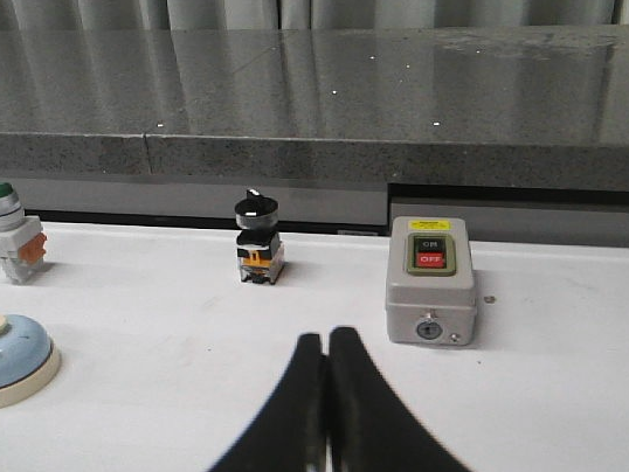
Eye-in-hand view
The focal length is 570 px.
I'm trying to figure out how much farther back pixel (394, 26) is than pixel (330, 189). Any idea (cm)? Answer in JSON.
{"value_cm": 52.5}
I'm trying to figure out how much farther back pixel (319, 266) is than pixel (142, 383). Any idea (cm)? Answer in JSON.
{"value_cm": 11.6}
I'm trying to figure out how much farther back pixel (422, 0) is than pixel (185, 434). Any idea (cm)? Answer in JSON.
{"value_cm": 66.3}
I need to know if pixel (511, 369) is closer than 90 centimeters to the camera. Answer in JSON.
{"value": true}
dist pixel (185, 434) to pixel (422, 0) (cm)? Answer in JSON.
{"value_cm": 88.8}
